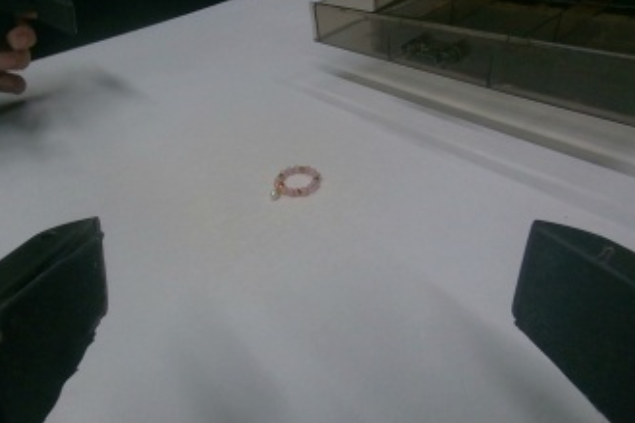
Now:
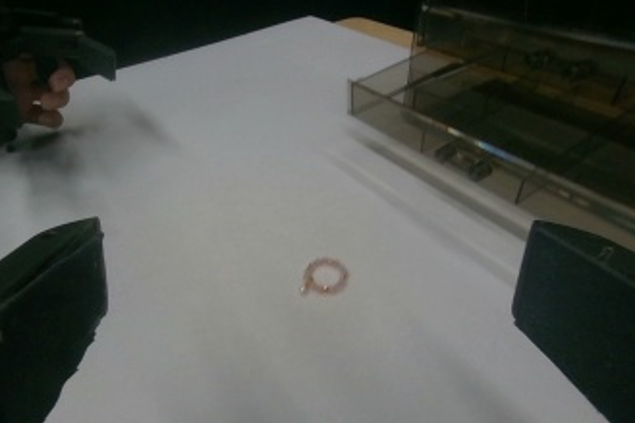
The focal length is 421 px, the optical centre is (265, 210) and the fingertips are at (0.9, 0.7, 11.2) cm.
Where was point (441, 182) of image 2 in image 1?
[414, 96]
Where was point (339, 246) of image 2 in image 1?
[310, 156]
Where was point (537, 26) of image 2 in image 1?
out of view
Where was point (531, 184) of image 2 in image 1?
[503, 58]
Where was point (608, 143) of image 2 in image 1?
[582, 14]
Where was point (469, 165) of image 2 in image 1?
[436, 52]
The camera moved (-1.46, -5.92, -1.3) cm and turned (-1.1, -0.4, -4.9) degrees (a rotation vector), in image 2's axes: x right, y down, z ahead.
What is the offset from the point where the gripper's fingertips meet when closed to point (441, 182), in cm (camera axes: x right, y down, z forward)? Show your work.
Match in image 1: (414, 96)
Lens distortion: small
Corrected for the turn = (414, 96) rotated by (1.1, 0.4, 4.9) degrees = (428, 100)
Disparity in y = 100 − 182 = -82 px
Pixels from centre = 100 − 210 = -110 px
Depth = (focal length × move down − pixels from centre × move ahead) / disparity = (421 × (-5.92) − (-110) × (-1.3)) / (-82) = (-2492.32 − 143) / (-82) = -2635.32 / (-82) = 32.1 cm
Right of the camera = (x − centre x) × depth / focal length = (441 − 265) × 32.1 / 421 = 13.4 cm
Down from the camera = (y − centre y) × depth / focal length = (182 − 210) × 32.1 / 421 = -2.1 cm
Offset = (right, down, depth) − fingertips = (13.4, -2.1, 32.1) − (0.9, 0.7, 11.2) = (12.5, -2.8, 20.9) cm
Would the fingertips close on that exact spot? no
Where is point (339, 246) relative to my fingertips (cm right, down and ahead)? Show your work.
Match in image 1: (310, 156)
Lens distortion: small
Corrected for the turn = (310, 156) rotated by (1.1, 0.4, 4.9) degrees = (318, 152)
Disparity in y = 152 − 246 = -94 px
Pixels from centre = 152 − 210 = -58 px
Depth = (focal length × move down − pixels from centre × move ahead) / disparity = (421 × (-5.92) − (-58) × (-1.3)) / (-94) = (-2492.32 − 75.4) / (-94) = -2567.72 / (-94) = 27.3 cm
Right of the camera = (x − centre x) × depth / focal length = (339 − 265) × 27.3 / 421 = 4.8 cm
Down from the camera = (y − centre y) × depth / focal length = (246 − 210) × 27.3 / 421 = 2.3 cm
Offset = (right, down, depth) − fingertips = (4.8, 2.3, 27.3) − (0.9, 0.7, 11.2) = (3.9, 1.6, 16.1) cm
Would the fingertips close on that exact spot? no
